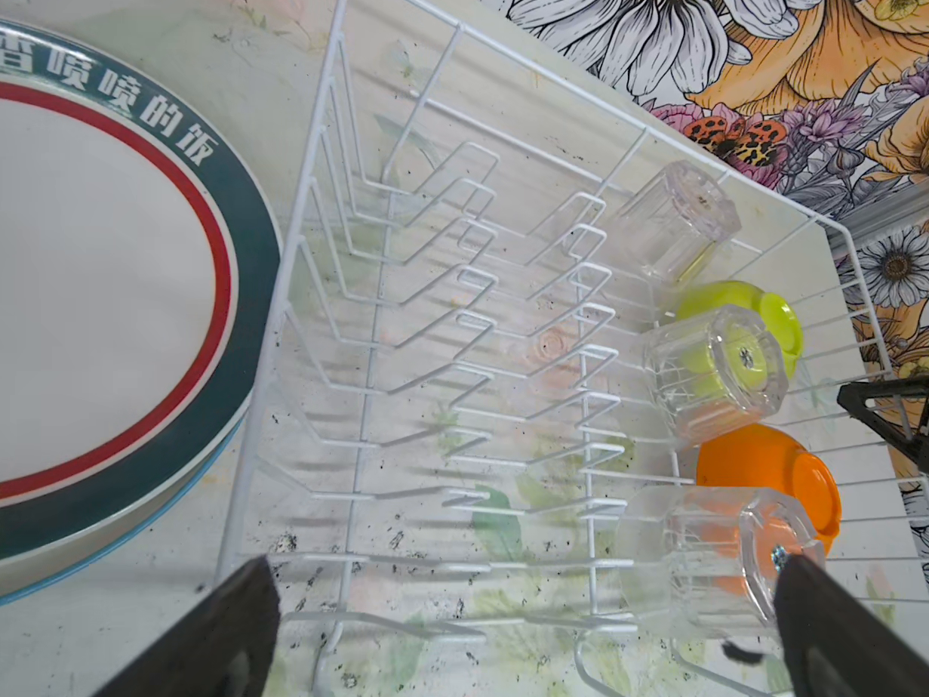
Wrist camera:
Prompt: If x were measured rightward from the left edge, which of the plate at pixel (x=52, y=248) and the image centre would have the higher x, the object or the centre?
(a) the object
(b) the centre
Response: b

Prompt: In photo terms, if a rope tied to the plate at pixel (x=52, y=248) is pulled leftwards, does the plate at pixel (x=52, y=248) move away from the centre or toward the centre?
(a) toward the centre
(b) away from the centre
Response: b

